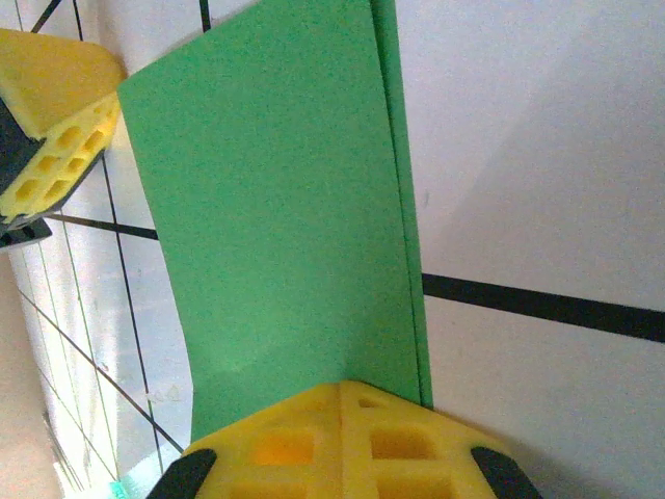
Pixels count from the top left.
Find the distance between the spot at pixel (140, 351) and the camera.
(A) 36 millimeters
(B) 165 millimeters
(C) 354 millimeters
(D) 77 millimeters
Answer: B
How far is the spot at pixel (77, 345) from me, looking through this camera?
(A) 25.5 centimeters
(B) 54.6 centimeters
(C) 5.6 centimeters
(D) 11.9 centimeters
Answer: A
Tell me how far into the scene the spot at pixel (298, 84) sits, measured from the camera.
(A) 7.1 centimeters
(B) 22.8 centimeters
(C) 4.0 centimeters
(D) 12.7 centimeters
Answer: A
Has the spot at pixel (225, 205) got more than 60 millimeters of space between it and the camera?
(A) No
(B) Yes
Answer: B
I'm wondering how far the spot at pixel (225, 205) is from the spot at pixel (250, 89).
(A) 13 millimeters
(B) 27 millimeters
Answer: B
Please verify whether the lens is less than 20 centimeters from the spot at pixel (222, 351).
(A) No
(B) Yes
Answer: B
